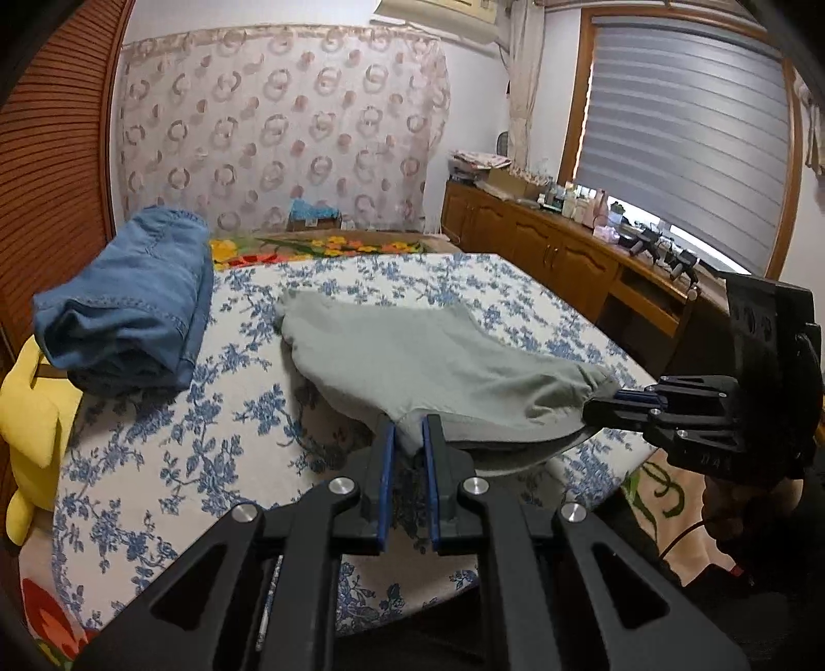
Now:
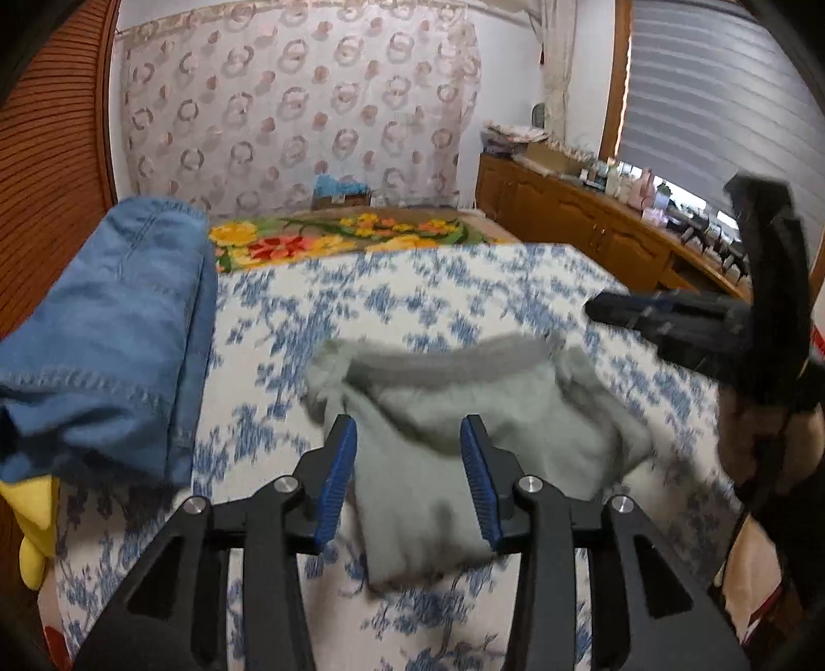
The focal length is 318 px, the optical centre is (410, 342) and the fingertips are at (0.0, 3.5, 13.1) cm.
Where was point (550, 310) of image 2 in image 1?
[460, 296]
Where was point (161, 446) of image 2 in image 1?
[176, 354]
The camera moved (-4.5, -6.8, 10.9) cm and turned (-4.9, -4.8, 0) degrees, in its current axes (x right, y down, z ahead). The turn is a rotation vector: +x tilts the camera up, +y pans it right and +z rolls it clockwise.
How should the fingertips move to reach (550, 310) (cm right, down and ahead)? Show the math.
In image 1: (460, 296)
Lens distortion: too large to triangulate
Depth by eye ≈ 32.2 cm
Right of the camera ≈ 15.3 cm
Down from the camera ≈ -3.5 cm
From the fingertips = (right, down, depth) - fingertips = (15.3, -3.5, 32.2) - (0.0, 3.5, 13.1) = (15.3, -7.0, 19.1) cm
Would closing now pinch that exact spot? no
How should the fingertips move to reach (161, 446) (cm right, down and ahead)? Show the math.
In image 1: (176, 354)
Lens distortion: too large to triangulate
Depth by eye ≈ 12.9 cm
Right of the camera ≈ -13.9 cm
Down from the camera ≈ 5.8 cm
From the fingertips = (right, down, depth) - fingertips = (-13.9, 5.8, 12.9) - (0.0, 3.5, 13.1) = (-13.9, 2.3, -0.2) cm
Would closing now pinch that exact spot? no
